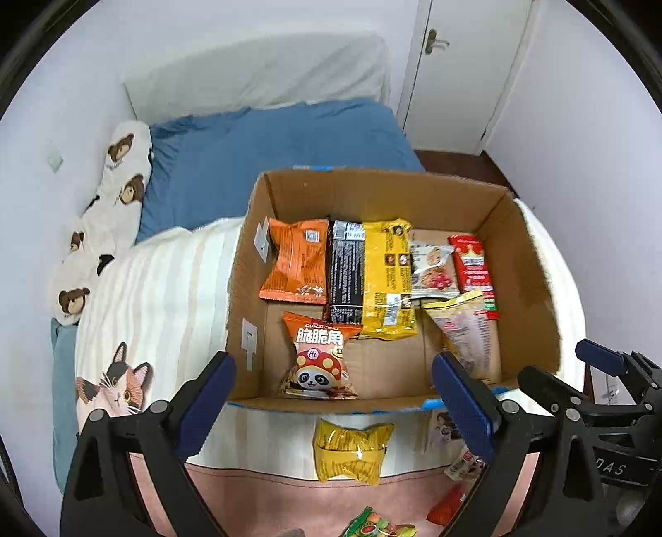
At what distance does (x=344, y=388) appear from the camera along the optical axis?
224mm

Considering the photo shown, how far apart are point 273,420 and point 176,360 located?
0.13 metres

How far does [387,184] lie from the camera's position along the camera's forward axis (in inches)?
10.21

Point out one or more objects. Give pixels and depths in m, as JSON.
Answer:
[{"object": "blue sheet", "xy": [269, 157], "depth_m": 0.940}, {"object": "open cardboard box", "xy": [526, 264], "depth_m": 0.227}, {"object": "panda bag", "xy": [321, 357], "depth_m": 0.221}, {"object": "yellow packet", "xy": [350, 450], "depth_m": 0.206}, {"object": "orange bag", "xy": [296, 260], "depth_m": 0.270}, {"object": "striped blanket", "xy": [157, 298], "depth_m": 0.265}]

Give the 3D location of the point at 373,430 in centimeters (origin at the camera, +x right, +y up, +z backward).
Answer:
(3.7, -15.2, -22.4)

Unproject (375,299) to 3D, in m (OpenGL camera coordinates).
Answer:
(0.038, -0.020, -0.251)

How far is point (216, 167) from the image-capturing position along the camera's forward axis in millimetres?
895

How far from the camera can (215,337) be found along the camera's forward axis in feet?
0.84

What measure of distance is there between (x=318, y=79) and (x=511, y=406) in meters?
1.49

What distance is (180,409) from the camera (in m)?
0.06

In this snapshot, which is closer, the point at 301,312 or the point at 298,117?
the point at 301,312

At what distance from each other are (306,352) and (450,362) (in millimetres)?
153

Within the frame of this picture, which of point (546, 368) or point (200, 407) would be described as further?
point (546, 368)

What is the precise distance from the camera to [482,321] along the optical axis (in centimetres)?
23.5

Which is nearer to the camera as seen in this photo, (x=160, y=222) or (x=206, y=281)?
(x=206, y=281)

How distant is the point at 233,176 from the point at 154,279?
0.75 m

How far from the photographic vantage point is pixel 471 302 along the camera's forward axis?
0.837 feet

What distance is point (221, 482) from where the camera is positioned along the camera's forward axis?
0.636ft
